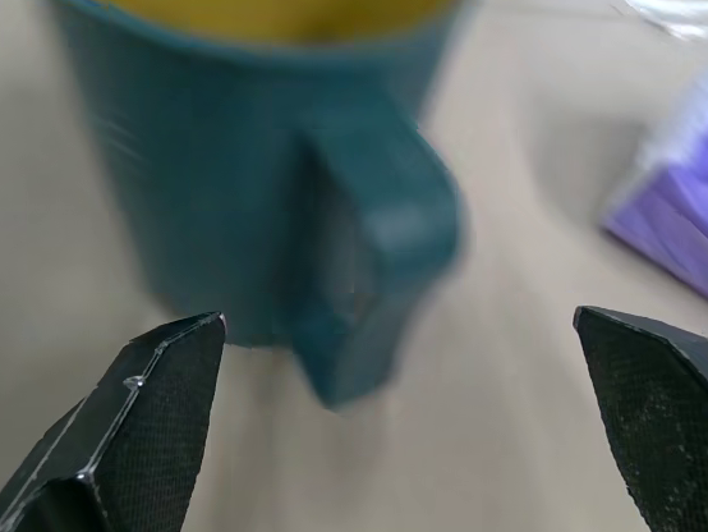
Where along the depth axis is the point at x=479, y=330, counting from the camera? Round it.
15 cm
From where this photo was taken, how far away is the point at x=212, y=352? Round it.
9 cm
camera to the point at x=453, y=473 longer than camera to the point at x=619, y=284? Reply YES or NO.
NO
What distance is the point at x=566, y=146 from the camera at? Round it.
22 cm
what is distance of the point at x=157, y=359 to the camera
Round it.
7 cm
Depth estimate for the point at x=453, y=509, please. Round it.
12 cm
The point at x=619, y=284 is how far from the point at x=157, y=359? Round it.
16 cm
Let me check the distance from the point at x=566, y=146 to the point at x=453, y=473. Round it.
15 cm
